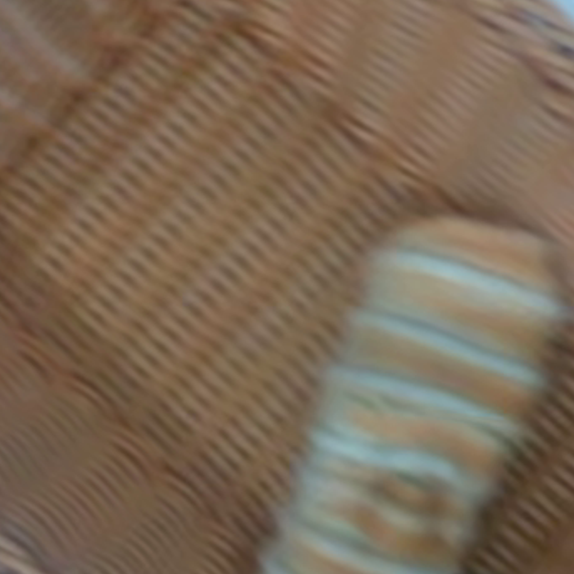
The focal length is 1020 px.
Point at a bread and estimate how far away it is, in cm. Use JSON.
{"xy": [435, 379], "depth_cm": 29.2}
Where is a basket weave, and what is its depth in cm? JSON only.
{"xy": [72, 220], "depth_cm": 34.8}
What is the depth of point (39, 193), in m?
0.349
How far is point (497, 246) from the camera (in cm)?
29.9
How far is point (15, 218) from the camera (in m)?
0.350
